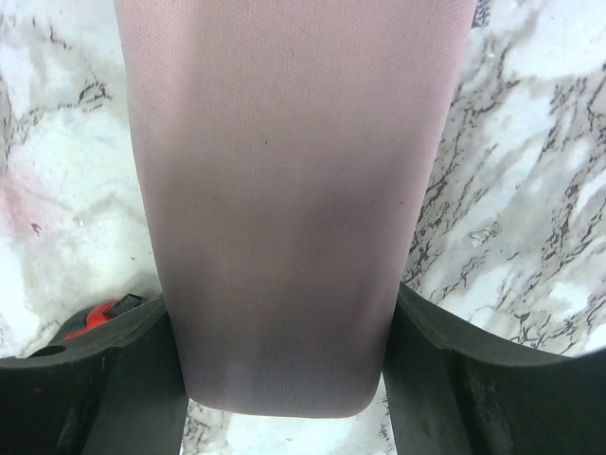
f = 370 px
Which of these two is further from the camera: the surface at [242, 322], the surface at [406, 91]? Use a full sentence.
From the camera's viewpoint, the farther of the surface at [242, 322] and the surface at [406, 91] is the surface at [242, 322].
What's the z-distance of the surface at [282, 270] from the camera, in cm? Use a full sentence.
Relative to the camera, the surface at [282, 270] sits at a depth of 9.1cm.
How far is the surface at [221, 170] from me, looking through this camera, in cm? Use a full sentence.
In camera coordinates, the surface at [221, 170] has a depth of 7.8cm.
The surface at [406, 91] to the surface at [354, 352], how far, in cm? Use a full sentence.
Going straight from the surface at [406, 91] to the surface at [354, 352] covers 6.9cm.
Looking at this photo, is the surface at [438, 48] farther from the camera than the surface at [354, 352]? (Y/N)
N
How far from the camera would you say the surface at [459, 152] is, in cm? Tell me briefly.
The depth of the surface at [459, 152] is 12.8cm.
